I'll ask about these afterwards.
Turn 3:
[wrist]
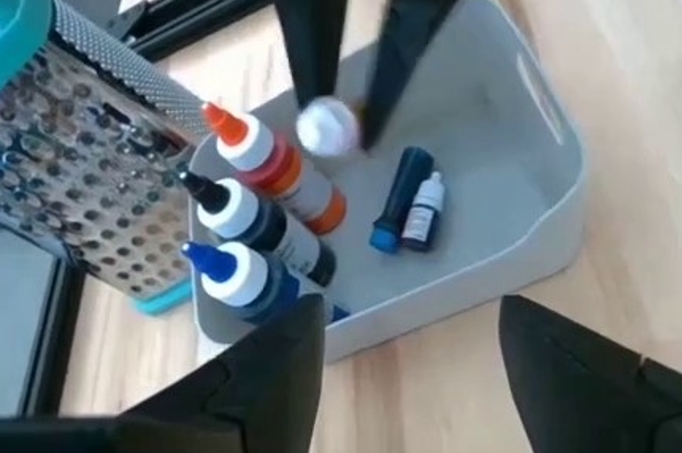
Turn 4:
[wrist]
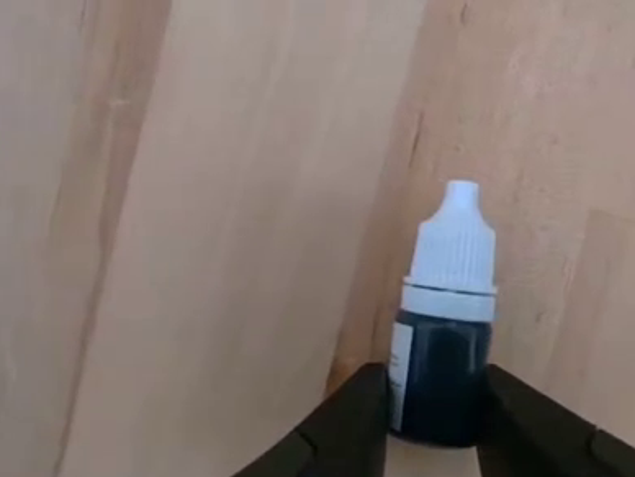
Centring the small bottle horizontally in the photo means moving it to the left.
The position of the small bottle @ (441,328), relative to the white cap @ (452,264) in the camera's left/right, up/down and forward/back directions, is 0.2cm left, 1.1cm down and 0.1cm back.
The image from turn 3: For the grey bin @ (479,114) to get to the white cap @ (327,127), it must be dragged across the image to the left.
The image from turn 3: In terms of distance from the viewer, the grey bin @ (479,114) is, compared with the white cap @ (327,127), farther.
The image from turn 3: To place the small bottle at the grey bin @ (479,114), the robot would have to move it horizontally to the right in the image.
